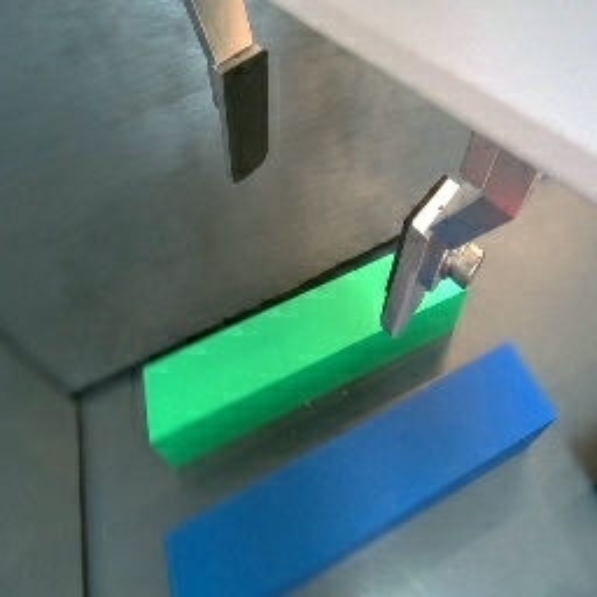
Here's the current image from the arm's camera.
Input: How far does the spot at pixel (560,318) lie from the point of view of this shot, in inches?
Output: Around 9.9 in
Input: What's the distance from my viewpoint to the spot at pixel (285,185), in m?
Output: Around 0.262 m
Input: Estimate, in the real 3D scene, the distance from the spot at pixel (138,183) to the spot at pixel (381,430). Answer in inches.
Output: Around 7.6 in
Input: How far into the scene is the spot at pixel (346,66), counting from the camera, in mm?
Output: Around 264 mm
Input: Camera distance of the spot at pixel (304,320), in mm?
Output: Around 223 mm
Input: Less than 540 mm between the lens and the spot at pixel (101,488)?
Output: Yes
